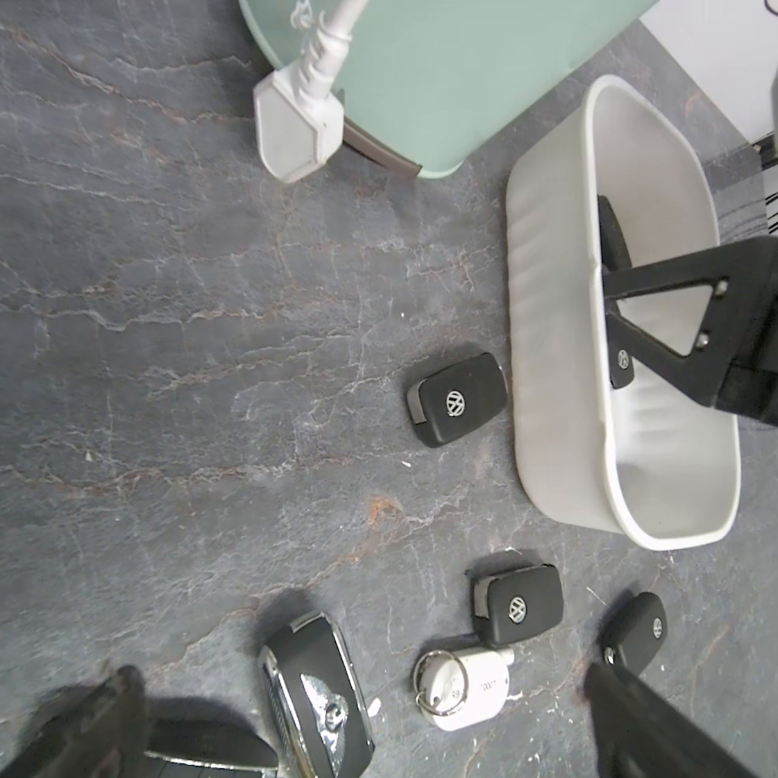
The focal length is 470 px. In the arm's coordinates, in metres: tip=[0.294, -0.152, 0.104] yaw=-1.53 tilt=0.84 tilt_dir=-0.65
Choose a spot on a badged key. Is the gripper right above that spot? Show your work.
Badged key: pixel (456, 404)
Spot straight below the gripper: (214, 597)
Gap right in the picture ≈ 0.111 m
Gap up in the picture ≈ 0.077 m
Picture right, in the arm's axes = (cos(yaw), sin(yaw)) = (cos(-1.53), sin(-1.53)) = (0.041, -0.999)
Picture up, in the arm's axes = (-sin(yaw), cos(yaw)) = (0.999, 0.041)
Move = gap right × picture right + gap up × picture up = 0.111 × (0.041, -0.999) + 0.077 × (0.999, 0.041) = (0.081, -0.108) m
Goal = tip + move = (0.294, -0.152) + (0.081, -0.108) = (0.375, -0.260) m
Length of the move = √(0.081² + (-0.108)²) = 0.135 m
Lined up (within 0.02 m)? 0.135 ≥ 0.02, so no
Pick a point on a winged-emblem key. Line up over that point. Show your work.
Winged-emblem key: pixel (317, 711)
Spot straight below the gripper: (214, 597)
Gap right in the picture ≈ 0.034 m
Gap up in the picture ≈ -0.039 m
Picture right, in the arm's axes = (cos(yaw), sin(yaw)) = (cos(-1.53), sin(-1.53)) = (0.041, -0.999)
Picture up, in the arm's axes = (-sin(yaw), cos(yaw)) = (0.999, 0.041)
Move = gap right × picture right + gap up × picture up = 0.034 × (0.041, -0.999) + (-0.039) × (0.999, 0.041) = (-0.038, -0.036) m
Goal = tip + move = (0.294, -0.152) + (-0.038, -0.036) = (0.256, -0.188) m
Length of the move = √((-0.038)² + (-0.036)²) = 0.052 m
Lined up before the move (within 0.02 m)? 0.052 ≥ 0.02, so no
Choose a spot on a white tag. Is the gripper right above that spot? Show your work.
White tag: pixel (461, 686)
Spot straight below the gripper: (214, 597)
Gap right in the picture ≈ 0.115 m
Gap up in the picture ≈ -0.049 m
Picture right, in the arm's axes = (cos(yaw), sin(yaw)) = (cos(-1.53), sin(-1.53)) = (0.041, -0.999)
Picture up, in the arm's axes = (-sin(yaw), cos(yaw)) = (0.999, 0.041)
Move = gap right × picture right + gap up × picture up = 0.115 × (0.041, -0.999) + (-0.049) × (0.999, 0.041) = (-0.044, -0.117) m
Goal = tip + move = (0.294, -0.152) + (-0.044, -0.117) = (0.250, -0.269) m
Length of the move = √((-0.044)² + (-0.117)²) = 0.125 m
Lined up (within 0.02 m)? 0.125 ≥ 0.02, so no
